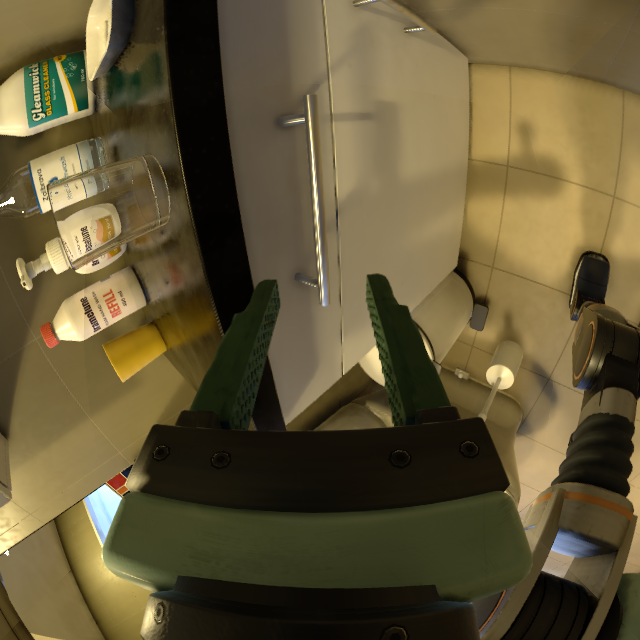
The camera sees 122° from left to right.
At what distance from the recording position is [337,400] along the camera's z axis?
3.207 ft

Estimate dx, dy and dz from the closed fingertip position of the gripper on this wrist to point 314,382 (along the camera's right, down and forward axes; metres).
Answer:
(-0.009, 0.106, 0.254)

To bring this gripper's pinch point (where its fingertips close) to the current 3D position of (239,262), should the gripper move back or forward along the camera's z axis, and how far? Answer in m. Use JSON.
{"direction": "forward", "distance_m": 0.054}

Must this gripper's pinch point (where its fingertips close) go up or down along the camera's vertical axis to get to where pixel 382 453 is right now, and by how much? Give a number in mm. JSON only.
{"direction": "down", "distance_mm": 44}

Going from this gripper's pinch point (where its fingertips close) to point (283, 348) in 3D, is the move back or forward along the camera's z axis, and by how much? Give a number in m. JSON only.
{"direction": "forward", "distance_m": 0.177}

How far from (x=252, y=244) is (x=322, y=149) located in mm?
127

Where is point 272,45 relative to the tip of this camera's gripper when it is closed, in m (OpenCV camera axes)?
(-0.043, -0.223, 0.016)

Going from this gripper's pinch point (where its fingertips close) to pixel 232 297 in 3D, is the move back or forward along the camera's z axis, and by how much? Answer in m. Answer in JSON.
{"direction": "forward", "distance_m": 0.061}

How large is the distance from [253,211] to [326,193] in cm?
9.8

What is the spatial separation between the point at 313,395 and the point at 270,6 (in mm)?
475

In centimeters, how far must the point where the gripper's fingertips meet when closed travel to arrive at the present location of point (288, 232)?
14.2

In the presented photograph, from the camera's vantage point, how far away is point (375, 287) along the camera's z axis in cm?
14.6

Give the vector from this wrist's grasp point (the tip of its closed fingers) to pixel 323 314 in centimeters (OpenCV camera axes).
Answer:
(0.3, 1.0, 21.3)

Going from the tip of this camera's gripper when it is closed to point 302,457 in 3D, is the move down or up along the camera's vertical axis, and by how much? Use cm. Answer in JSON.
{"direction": "down", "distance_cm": 4.5}

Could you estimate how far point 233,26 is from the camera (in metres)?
0.15

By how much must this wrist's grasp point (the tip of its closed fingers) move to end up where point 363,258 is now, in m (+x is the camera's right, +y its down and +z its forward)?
(0.059, -0.068, 0.238)

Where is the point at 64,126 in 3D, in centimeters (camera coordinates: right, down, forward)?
(-39.3, -29.7, 27.2)

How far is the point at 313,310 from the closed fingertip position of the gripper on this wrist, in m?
0.20

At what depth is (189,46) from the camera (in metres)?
0.12

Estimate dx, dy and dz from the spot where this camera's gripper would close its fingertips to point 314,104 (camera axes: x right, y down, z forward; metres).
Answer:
(-0.006, -0.154, 0.029)
